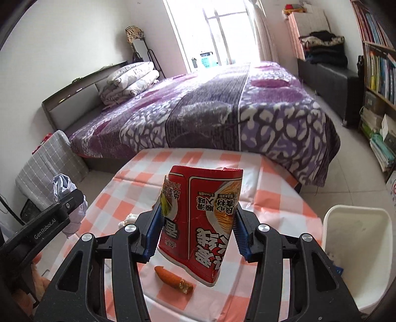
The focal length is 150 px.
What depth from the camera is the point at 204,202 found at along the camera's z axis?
9.2 cm

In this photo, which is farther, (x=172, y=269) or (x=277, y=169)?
(x=277, y=169)

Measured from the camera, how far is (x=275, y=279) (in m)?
0.042

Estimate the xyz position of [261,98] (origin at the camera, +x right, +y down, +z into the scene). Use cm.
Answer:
(21.5, -21.7, 45.7)

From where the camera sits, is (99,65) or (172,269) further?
(99,65)

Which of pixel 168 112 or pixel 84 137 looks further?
pixel 84 137

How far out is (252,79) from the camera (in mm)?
683

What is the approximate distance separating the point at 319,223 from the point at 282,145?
9.30 inches

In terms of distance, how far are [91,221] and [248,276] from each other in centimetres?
43.3

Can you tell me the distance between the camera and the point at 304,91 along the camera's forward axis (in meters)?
0.448

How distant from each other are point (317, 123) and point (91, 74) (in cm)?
226.5

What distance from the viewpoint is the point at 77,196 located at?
0.425 feet

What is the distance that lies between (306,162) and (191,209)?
15.57 inches

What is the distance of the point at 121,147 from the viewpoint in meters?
0.693

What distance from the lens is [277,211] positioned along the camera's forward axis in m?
0.261

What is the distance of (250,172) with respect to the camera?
35.1 centimetres

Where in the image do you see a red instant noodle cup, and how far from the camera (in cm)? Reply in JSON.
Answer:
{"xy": [200, 220], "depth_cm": 9.2}

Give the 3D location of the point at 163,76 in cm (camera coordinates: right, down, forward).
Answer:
(-63.9, -156.8, 242.8)
